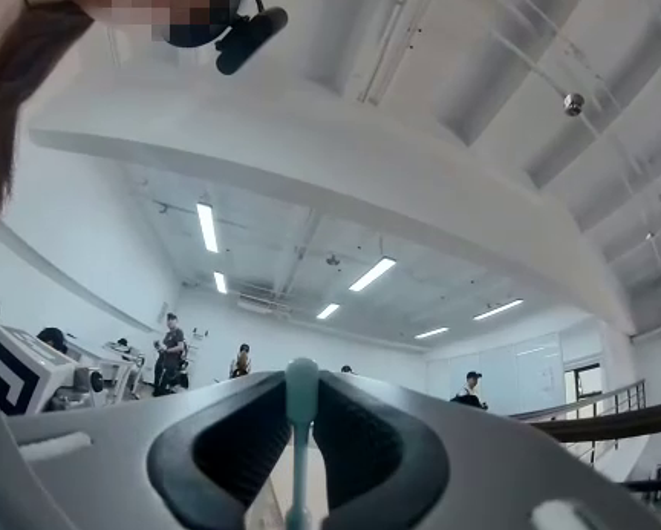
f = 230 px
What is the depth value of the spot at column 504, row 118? approximately 184.7 cm
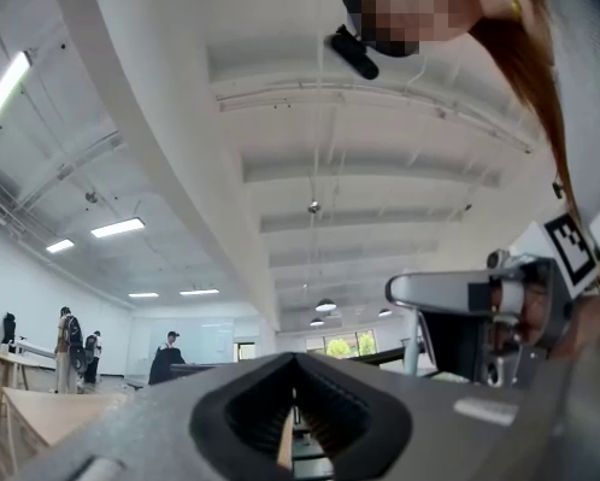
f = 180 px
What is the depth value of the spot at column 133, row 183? approximately 226.0 cm
